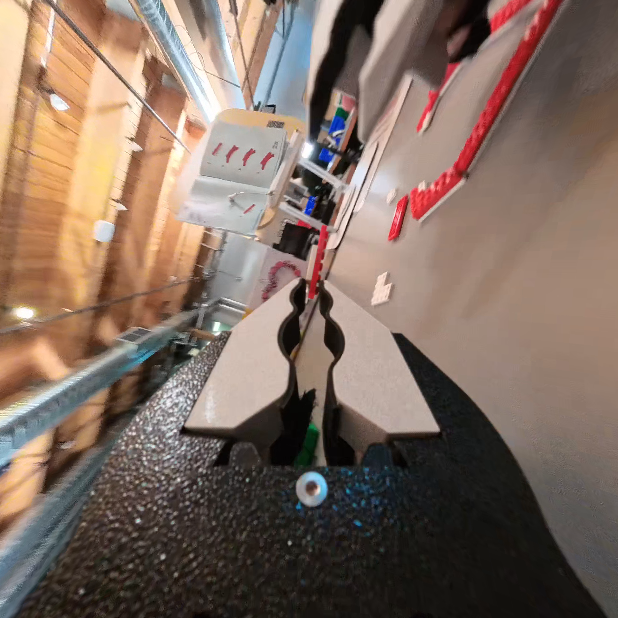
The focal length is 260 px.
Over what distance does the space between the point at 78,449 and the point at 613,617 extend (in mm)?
6848

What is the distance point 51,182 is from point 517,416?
4117 millimetres

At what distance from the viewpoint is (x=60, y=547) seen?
3958 mm

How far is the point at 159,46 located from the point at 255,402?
4.011m

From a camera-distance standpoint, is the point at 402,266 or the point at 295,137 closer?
the point at 402,266

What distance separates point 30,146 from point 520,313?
12.622ft

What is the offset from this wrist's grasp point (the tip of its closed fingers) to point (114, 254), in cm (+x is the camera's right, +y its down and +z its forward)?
(-314.3, -87.1, 403.5)

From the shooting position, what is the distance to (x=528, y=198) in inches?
5.05

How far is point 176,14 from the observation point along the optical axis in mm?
2838

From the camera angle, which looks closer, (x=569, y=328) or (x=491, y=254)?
(x=569, y=328)

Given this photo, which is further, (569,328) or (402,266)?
(402,266)

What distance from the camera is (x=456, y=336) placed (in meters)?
0.142

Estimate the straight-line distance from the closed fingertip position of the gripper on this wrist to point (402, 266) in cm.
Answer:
12.1

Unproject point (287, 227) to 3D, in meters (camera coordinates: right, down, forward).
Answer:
(-0.300, -1.148, 3.633)

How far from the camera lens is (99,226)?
3.036 meters

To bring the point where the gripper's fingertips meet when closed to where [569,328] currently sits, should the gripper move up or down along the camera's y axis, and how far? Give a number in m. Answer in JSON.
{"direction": "down", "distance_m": 0.022}

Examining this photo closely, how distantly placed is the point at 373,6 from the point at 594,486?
0.249 metres

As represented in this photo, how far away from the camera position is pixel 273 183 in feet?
1.728

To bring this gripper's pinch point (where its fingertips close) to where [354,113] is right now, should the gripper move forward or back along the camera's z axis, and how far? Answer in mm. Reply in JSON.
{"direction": "forward", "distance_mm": 1496}

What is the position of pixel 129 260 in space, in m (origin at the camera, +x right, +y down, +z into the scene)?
(-3.017, -0.811, 4.367)

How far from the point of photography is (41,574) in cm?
371.5

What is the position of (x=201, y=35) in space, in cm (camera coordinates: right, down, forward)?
(-131.5, -334.4, 317.5)

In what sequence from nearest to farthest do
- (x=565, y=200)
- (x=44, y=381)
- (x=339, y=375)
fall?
(x=339, y=375) < (x=565, y=200) < (x=44, y=381)

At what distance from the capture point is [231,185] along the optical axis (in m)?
0.550

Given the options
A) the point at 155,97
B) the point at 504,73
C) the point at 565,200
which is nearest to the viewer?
the point at 565,200

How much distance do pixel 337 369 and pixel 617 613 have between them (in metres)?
0.087

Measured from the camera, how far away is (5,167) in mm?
2309
